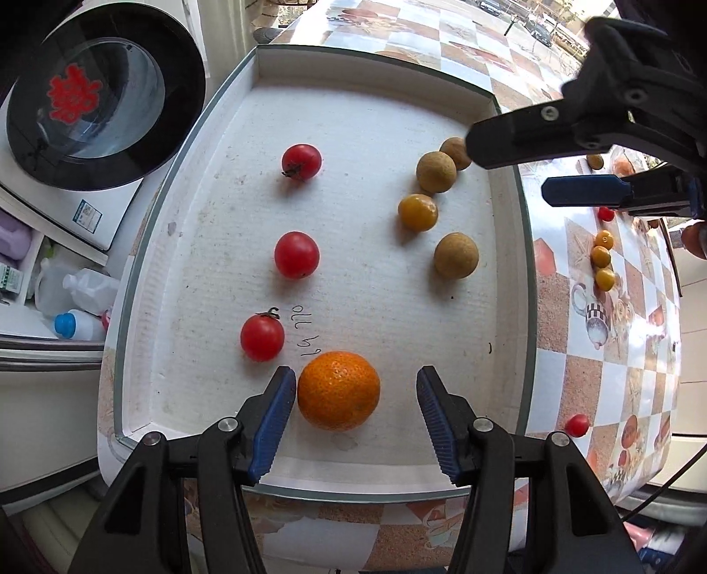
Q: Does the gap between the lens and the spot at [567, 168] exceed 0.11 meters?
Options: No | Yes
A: Yes
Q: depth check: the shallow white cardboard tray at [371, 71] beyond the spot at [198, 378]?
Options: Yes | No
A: Yes
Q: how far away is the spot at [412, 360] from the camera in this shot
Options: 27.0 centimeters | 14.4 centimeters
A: 14.4 centimeters
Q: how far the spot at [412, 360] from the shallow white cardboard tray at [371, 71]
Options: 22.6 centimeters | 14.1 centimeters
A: 22.6 centimeters
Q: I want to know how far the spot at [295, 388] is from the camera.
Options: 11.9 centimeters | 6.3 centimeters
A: 11.9 centimeters
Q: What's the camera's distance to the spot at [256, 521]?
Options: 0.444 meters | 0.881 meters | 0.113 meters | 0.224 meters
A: 0.113 meters
